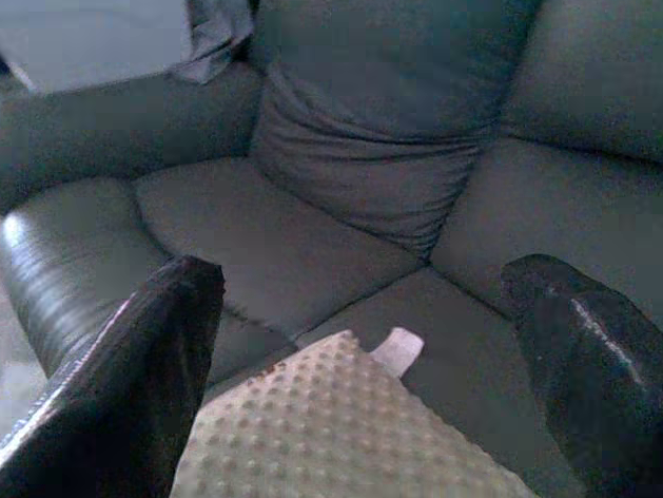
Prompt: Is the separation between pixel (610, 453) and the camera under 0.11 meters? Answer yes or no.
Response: Yes.

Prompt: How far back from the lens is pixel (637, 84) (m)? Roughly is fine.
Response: About 0.51 meters.

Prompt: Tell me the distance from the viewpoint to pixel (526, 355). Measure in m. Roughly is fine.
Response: Estimated at 0.09 meters.

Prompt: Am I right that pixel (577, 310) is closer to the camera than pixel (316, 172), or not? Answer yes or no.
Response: Yes.

